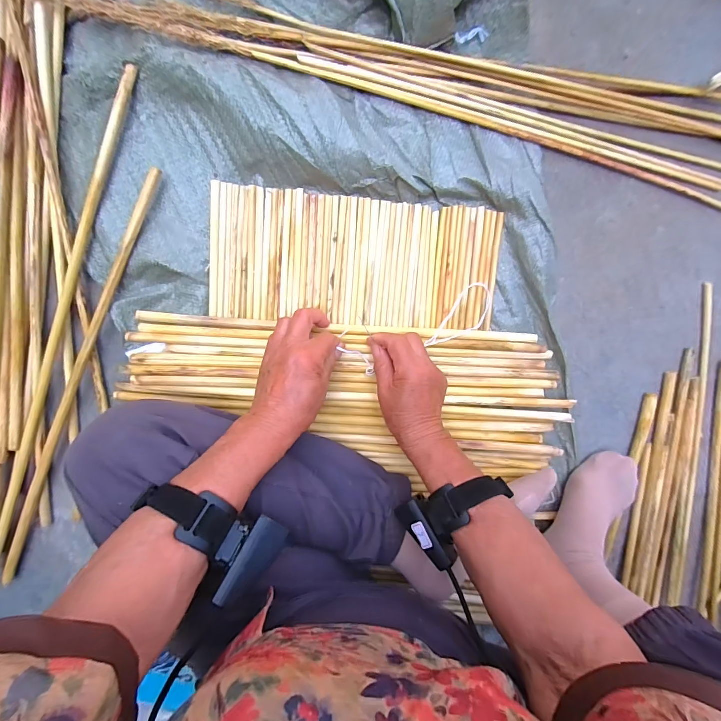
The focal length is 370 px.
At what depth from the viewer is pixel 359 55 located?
37.5cm

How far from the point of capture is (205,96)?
0.358m

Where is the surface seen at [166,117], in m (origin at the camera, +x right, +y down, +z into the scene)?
(-0.196, -0.246, 0.374)

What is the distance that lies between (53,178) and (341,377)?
35.5 cm

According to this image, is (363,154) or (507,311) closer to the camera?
(363,154)

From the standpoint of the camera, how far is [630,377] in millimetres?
463

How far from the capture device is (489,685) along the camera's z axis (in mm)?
202

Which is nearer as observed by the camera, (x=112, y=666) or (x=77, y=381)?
(x=112, y=666)

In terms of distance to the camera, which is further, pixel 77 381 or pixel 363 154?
pixel 77 381

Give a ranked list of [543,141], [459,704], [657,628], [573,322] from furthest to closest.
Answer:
[573,322]
[543,141]
[657,628]
[459,704]

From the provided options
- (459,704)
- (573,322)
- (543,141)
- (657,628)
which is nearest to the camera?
(459,704)

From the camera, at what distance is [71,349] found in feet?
1.359

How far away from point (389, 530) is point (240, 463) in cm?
18.4

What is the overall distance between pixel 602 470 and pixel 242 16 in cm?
63.6

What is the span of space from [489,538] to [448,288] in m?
0.257

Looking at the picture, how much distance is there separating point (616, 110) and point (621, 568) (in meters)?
0.565

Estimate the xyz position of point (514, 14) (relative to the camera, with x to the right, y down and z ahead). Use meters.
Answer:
(0.150, -0.337, 0.360)

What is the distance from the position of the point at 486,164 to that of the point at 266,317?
290 millimetres

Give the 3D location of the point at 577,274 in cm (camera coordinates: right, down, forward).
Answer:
(25.5, -10.1, 43.5)

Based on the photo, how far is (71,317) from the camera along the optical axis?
0.404 m

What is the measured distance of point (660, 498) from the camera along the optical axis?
481mm

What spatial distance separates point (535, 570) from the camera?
274 mm

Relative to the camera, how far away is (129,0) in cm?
36.2
